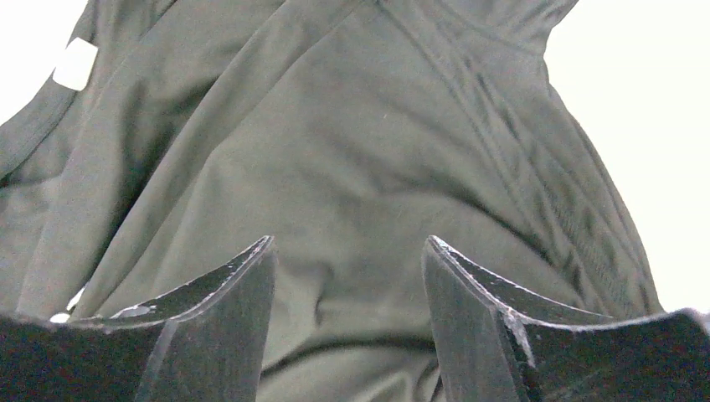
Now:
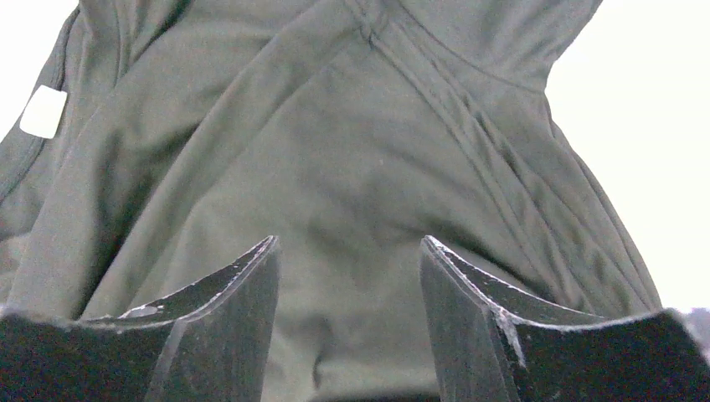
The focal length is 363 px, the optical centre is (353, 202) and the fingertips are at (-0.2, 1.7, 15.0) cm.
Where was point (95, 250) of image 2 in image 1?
[120, 191]
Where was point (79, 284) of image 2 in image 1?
[106, 222]
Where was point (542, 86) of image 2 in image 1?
[541, 48]
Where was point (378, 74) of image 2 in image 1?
[385, 35]
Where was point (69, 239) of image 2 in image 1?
[96, 179]
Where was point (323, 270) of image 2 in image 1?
[327, 216]
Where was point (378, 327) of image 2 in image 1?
[378, 270]
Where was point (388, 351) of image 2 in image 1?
[387, 292]
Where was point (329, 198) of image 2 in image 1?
[335, 149]
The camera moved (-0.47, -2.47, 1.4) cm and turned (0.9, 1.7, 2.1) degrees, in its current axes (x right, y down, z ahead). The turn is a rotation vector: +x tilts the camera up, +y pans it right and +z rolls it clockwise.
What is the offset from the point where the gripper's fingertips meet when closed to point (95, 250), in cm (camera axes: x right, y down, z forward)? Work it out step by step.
Match in image 1: (120, 191)
Lens distortion: small
With the camera's turn undone = (120, 191) rotated by (-0.9, -1.7, -2.1) degrees = (104, 205)
Parallax in y = 205 - 250 = -45 px
Pixels from centre = 205 - 202 = 3 px
Depth = (focal length * move down - pixels from centre * move ahead) / parallax = (363 * (-2.47) - 3 * 1.4) / (-45) = (-896.61 - 4.2) / (-45) = -900.81 / (-45) = 20.0 cm
Right of the camera = (x - centre x) * depth / focal length = (95 - 353) * 20.0 / 363 = -14.2 cm
Down from the camera = (y - centre y) * depth / focal length = (250 - 202) * 20.0 / 363 = 2.6 cm
Offset = (right, down, depth) - fingertips = (-14.2, 2.6, 20.0) - (-0.2, 1.7, 15.0) = (-14.0, 0.9, 5.0) cm
Would closing now pinch that exact spot? no
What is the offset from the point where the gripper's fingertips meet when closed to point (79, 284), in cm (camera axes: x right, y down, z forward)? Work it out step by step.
Match in image 1: (106, 222)
Lens distortion: small
With the camera's turn undone = (106, 222) rotated by (-0.9, -1.7, -2.1) degrees = (91, 238)
Parallax in y = 238 - 284 = -46 px
Pixels from centre = 238 - 202 = 36 px
Depth = (focal length * move down - pixels from centre * move ahead) / parallax = (363 * (-2.47) - 36 * 1.4) / (-46) = (-896.61 - 50.4) / (-46) = -947.01 / (-46) = 20.6 cm
Right of the camera: about -15.7 cm
Down from the camera: about 4.7 cm
Offset = (right, down, depth) - fingertips = (-15.7, 4.7, 20.6) - (-0.2, 1.7, 15.0) = (-15.5, 3.0, 5.6) cm
Would closing now pinch that exact spot? no
